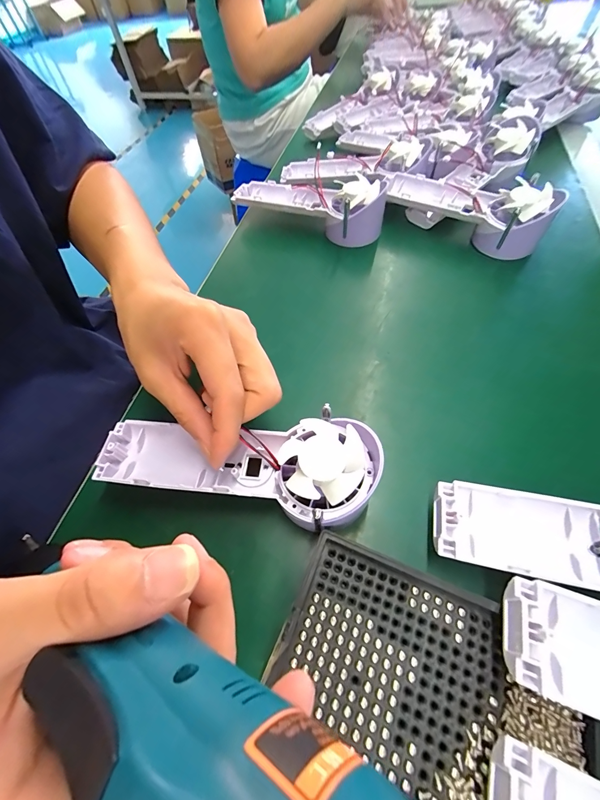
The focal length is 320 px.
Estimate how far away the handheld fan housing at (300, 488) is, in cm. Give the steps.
Endpoints: (116, 424), (378, 487)
True size ≈ 16.7 cm
Apparent size = √((378 - 116)² + (487 - 424)²) = 269 px
Distance from the camera = focal length · true size / apparent size = 320 · 16.7 / 269 = 19.9 cm
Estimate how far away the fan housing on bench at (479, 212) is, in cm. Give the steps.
Endpoints: (387, 193), (567, 200)
True size ≈ 19.3 cm
Apparent size = √((567 - 387)² + (200 - 193)²) = 180 px
Distance from the camera = focal length · true size / apparent size = 320 · 19.3 / 180 = 34.3 cm
